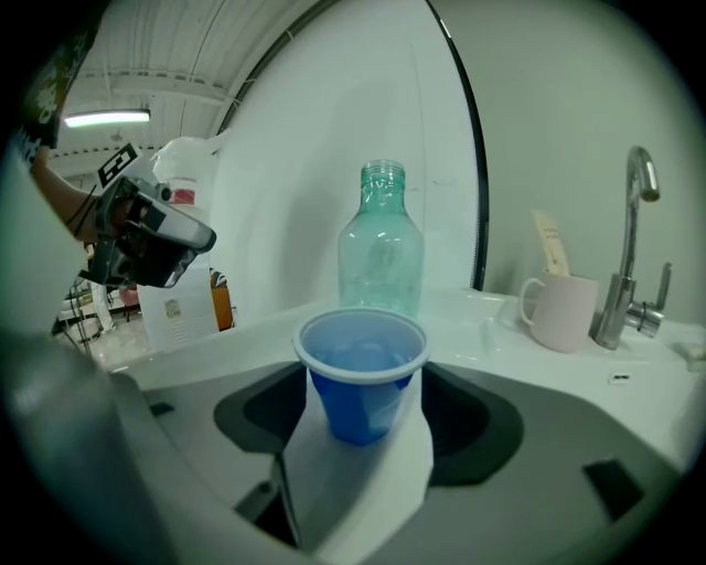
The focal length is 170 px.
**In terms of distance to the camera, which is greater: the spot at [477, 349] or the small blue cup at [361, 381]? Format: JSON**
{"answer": "spot at [477, 349]"}

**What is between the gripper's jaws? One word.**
Cup

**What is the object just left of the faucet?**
It is a light pink mug with a handle.

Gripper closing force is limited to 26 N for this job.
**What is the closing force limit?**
The closing force limit is 26 N.

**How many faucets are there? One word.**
One

